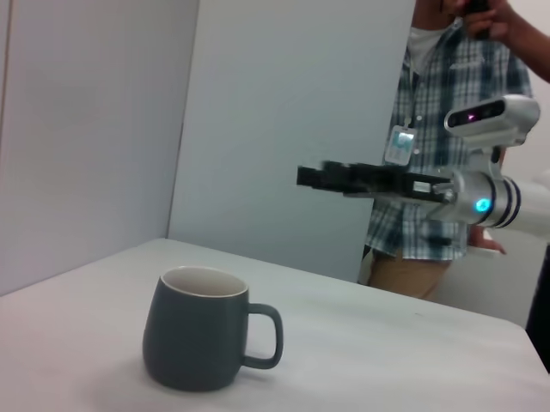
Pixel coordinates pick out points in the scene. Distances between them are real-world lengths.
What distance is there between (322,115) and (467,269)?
109.4 centimetres

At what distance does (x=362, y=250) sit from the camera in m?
0.974

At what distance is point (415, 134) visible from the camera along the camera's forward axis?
4.763 ft

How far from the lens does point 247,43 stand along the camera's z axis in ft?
2.895

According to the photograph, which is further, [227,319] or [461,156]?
[461,156]

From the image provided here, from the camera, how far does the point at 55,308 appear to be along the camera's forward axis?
567 mm

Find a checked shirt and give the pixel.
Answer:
[443,164]

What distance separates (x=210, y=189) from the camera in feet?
3.029

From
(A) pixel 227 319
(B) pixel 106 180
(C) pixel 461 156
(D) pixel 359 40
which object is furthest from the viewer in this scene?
(C) pixel 461 156

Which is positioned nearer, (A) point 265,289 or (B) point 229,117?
(A) point 265,289

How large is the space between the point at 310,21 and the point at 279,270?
42.1 centimetres

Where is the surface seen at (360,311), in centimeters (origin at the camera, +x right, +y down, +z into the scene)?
(12.3, 13.9, 70.6)

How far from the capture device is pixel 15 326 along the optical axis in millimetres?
512

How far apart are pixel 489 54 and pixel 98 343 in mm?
1300

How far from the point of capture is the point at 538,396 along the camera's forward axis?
541mm

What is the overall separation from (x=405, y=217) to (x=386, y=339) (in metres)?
0.792

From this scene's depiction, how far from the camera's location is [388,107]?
92.9 centimetres

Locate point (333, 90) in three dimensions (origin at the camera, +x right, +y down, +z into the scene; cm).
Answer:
(11.1, -20.5, 91.2)
